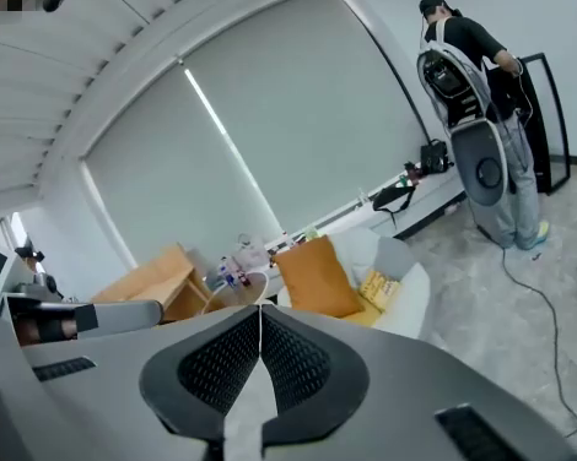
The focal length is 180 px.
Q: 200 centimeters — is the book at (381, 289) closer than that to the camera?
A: Yes.
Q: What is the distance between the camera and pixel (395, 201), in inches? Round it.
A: About 60 inches.
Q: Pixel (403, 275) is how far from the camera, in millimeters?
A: About 929 millimeters.
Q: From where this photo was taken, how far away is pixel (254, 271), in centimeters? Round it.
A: About 168 centimeters.
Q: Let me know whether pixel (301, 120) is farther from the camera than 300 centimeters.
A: No.
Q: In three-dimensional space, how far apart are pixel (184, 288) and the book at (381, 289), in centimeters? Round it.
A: About 160 centimeters.
